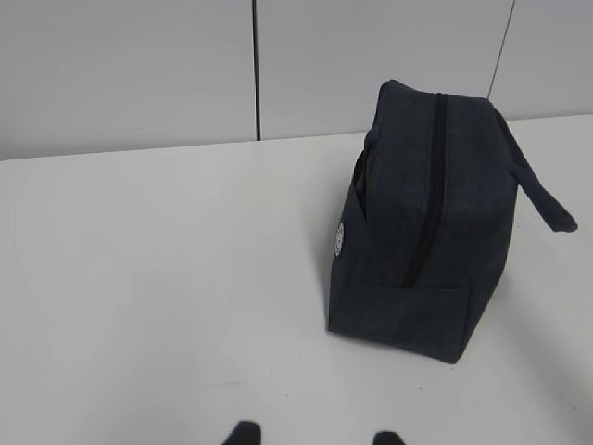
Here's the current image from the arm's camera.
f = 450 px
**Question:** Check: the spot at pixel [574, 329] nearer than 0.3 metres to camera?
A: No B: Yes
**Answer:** A

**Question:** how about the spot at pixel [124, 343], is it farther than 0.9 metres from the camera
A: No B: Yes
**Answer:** A

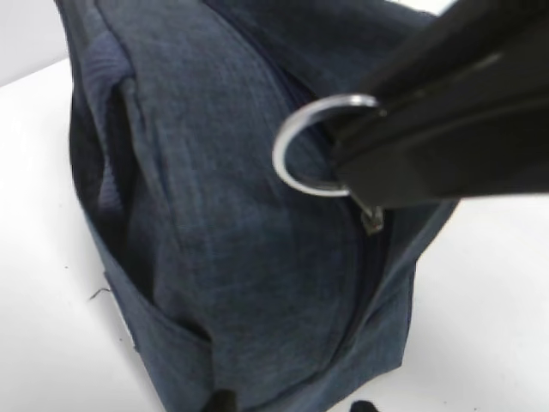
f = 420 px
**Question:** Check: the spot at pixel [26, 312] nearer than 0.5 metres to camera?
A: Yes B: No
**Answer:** A

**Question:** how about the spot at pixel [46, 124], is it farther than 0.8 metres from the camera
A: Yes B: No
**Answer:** B

